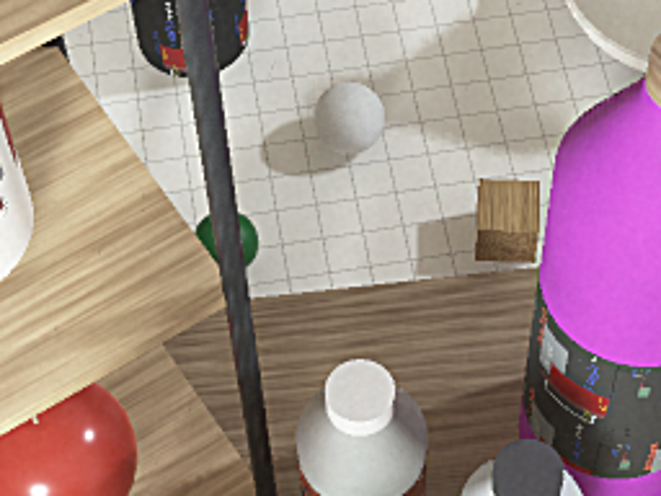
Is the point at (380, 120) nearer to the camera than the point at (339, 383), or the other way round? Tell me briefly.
The point at (339, 383), it seems.

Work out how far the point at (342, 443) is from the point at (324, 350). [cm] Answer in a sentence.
It comes to 16.5 centimeters.

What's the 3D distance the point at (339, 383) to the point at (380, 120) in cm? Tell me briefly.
Somewhere around 25.1 centimeters.

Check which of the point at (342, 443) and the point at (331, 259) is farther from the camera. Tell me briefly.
Probably the point at (331, 259).

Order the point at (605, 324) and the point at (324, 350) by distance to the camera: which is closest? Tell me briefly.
Should be the point at (605, 324).

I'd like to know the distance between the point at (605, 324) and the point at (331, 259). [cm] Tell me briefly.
26.1 centimeters

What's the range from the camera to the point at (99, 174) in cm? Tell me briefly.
Estimated at 73.7 centimeters.

